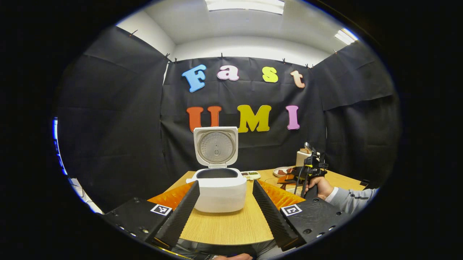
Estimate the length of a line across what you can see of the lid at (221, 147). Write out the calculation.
True span ≈ 22.0 cm
Edge pixels: (195, 147), (237, 147)
Apparent span = 237 - 195 = 42 px
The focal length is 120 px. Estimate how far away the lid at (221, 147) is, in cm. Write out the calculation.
Depth = focal length × true span / apparent span = 120 × 22.0 / 42 = 62.9 cm
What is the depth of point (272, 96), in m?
1.027
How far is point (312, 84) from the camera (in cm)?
102.3
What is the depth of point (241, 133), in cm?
103.3
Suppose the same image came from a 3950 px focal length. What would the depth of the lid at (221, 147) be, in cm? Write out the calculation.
Depth = focal length × true span / apparent span = 3950 × 22.0 / 42 = 2069.0 cm
